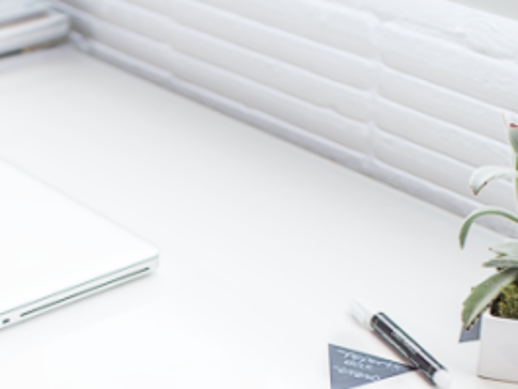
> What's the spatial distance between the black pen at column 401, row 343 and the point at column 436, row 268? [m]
Approximately 0.17m.
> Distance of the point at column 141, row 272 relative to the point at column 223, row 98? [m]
Approximately 0.55m.
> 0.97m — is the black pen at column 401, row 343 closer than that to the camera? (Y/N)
N.
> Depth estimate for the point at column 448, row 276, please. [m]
Approximately 1.69m.
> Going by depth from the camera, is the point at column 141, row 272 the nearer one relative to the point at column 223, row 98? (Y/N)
Y.
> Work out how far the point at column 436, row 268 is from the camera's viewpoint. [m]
Approximately 1.71m.
